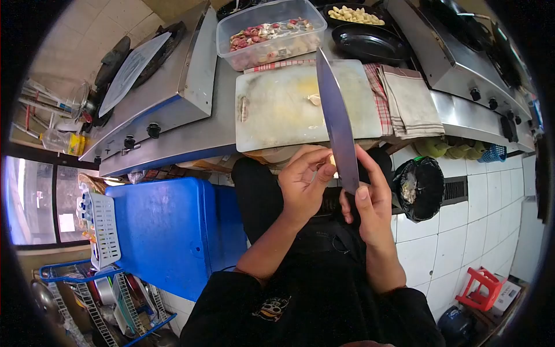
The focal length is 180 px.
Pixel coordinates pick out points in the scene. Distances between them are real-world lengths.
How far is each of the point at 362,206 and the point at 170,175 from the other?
0.919 meters

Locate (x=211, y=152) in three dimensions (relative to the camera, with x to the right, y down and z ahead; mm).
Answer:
(-235, -98, 606)

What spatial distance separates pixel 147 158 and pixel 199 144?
0.836 feet

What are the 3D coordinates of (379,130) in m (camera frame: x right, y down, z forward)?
(0.238, -0.114, 0.350)

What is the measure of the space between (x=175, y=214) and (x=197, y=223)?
120 millimetres

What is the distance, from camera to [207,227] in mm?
623

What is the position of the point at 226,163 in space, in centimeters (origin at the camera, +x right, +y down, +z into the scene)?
(-21.7, -7.1, 74.4)

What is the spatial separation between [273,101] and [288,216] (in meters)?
0.277

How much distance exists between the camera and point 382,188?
0.216 m

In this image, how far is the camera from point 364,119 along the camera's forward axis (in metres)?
0.357

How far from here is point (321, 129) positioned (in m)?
0.377

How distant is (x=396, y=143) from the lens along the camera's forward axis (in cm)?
49.0

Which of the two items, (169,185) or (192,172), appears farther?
(192,172)

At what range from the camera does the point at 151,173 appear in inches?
27.25

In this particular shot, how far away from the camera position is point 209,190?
0.677 metres

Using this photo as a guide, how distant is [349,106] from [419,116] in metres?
0.196

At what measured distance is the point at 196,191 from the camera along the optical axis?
592 millimetres

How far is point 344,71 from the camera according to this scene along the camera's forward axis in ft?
1.204

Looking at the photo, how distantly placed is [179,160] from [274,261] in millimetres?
494
